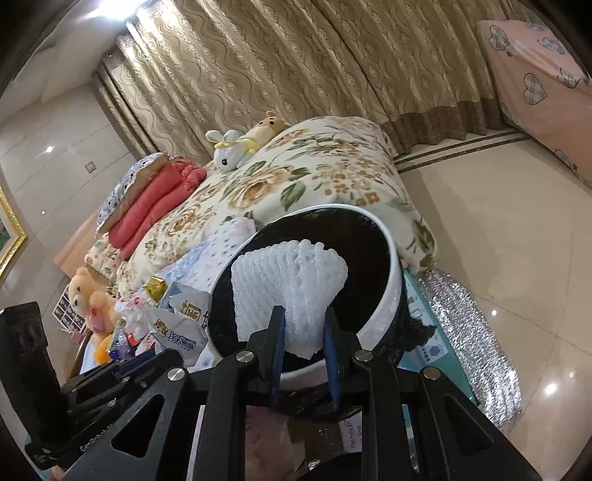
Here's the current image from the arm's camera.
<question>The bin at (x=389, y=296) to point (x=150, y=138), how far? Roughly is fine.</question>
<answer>2096 millimetres</answer>
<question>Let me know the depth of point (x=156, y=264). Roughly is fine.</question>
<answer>671 millimetres</answer>
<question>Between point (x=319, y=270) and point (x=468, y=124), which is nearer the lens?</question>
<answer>point (x=319, y=270)</answer>
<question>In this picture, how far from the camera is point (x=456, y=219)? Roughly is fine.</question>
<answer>747 millimetres</answer>
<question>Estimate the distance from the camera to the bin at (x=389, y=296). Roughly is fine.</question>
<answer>143 millimetres</answer>
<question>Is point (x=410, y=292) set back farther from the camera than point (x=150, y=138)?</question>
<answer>no</answer>
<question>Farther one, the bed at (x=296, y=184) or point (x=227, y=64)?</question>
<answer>point (x=227, y=64)</answer>
